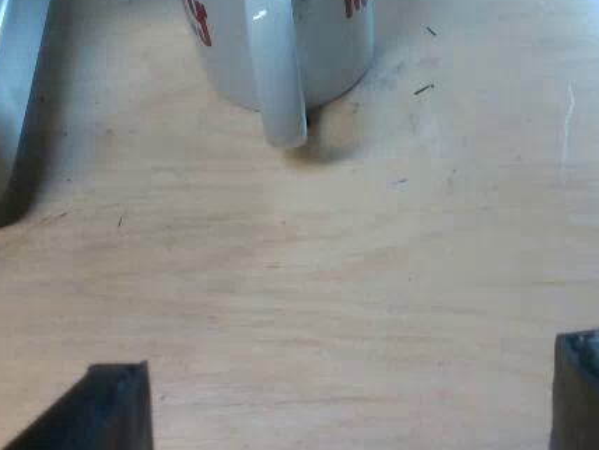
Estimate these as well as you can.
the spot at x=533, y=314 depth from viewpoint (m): 0.299
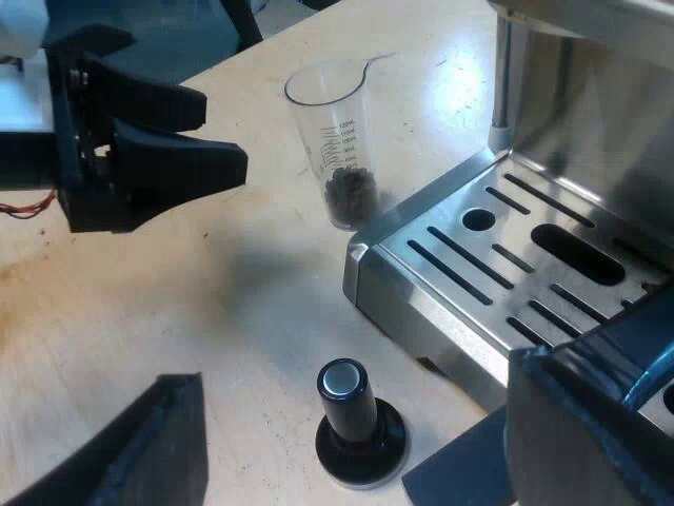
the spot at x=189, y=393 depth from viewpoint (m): 0.107
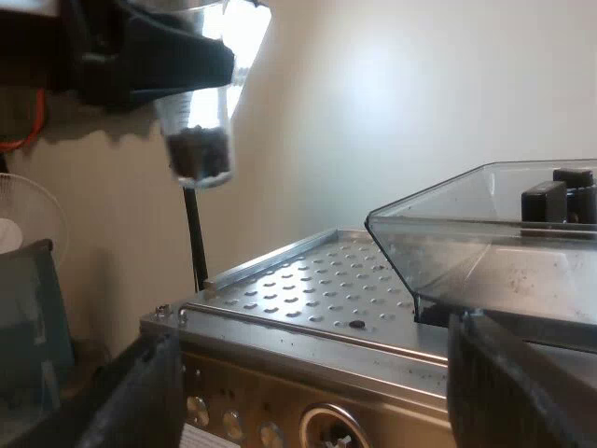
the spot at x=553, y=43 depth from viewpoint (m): 0.982
